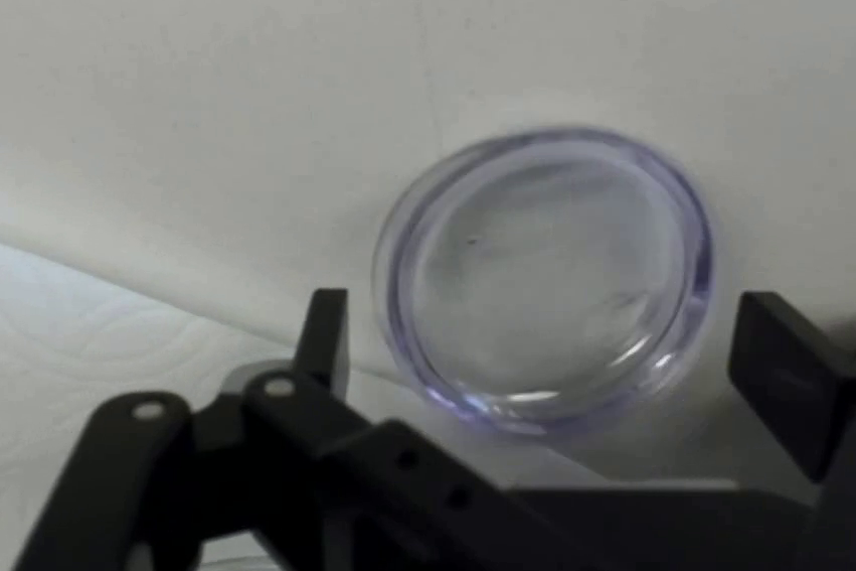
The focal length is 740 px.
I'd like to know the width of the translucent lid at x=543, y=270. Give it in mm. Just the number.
84

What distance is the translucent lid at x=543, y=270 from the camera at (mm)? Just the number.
183

